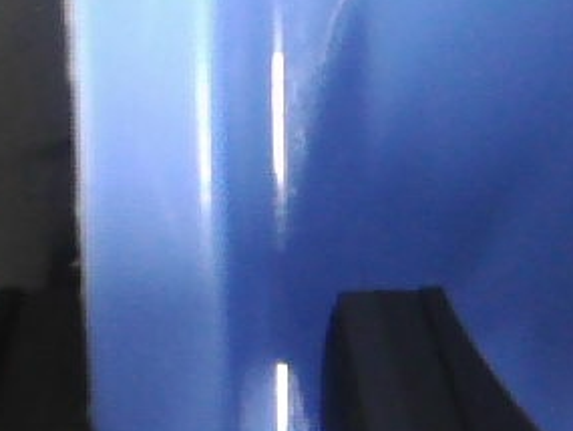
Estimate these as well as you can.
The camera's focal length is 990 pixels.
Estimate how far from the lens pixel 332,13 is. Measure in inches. Approx. 5.2 in.
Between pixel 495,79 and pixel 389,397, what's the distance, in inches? Approx. 2.4 in.
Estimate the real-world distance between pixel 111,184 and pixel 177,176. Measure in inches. Approx. 0.3 in.
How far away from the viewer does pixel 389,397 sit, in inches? Approx. 3.6 in.
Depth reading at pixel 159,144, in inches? Approx. 3.9 in.
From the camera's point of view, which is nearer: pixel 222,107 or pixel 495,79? Pixel 222,107.
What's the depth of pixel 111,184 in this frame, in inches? Approx. 3.9 in.
